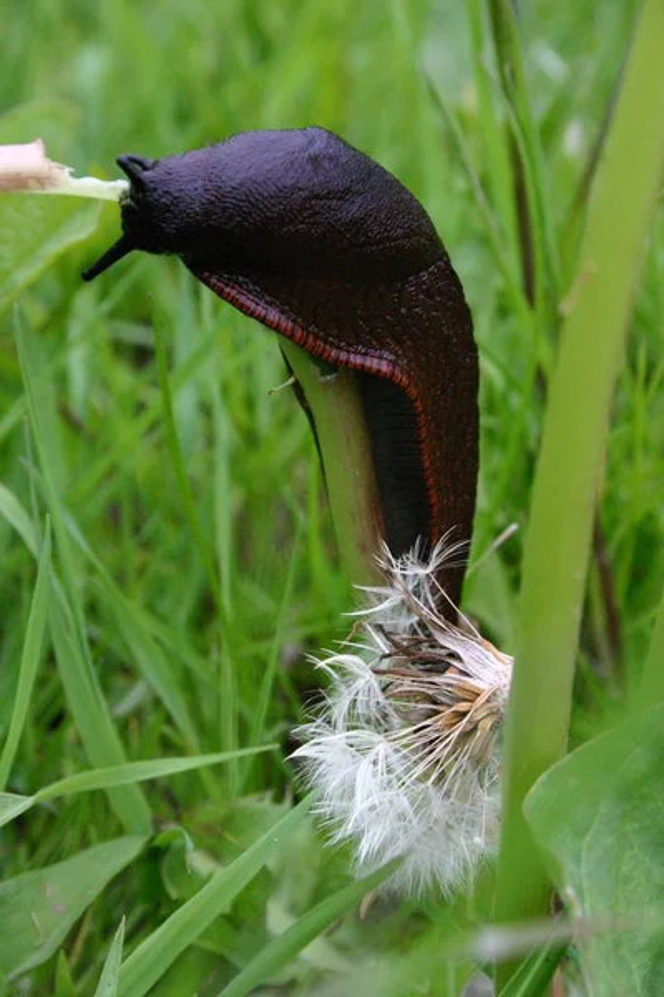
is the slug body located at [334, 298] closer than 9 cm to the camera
No
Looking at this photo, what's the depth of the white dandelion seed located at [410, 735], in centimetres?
22.6 cm
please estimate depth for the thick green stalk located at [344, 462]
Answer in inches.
9.1 in
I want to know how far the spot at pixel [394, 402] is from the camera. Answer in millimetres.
227 mm
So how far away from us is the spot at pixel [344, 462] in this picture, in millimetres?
230 mm
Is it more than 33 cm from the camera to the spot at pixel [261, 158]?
No
